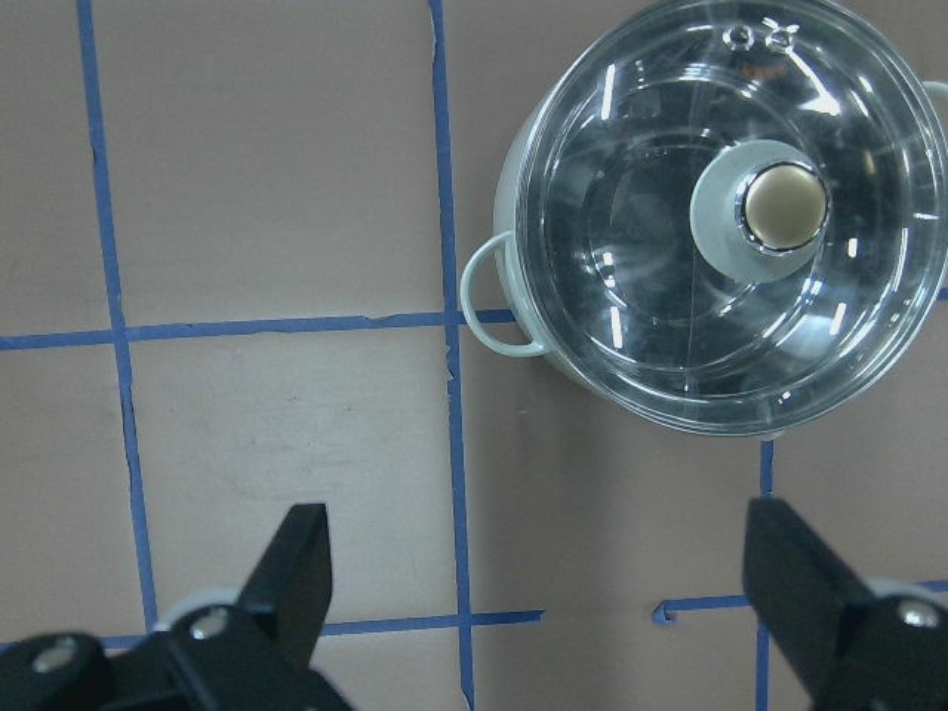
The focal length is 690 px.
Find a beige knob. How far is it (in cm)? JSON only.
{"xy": [785, 200], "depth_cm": 31.7}
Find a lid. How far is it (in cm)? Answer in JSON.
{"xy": [732, 236], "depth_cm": 32.6}
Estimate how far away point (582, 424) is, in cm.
52.1
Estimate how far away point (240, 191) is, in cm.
48.6
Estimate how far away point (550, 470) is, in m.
0.524
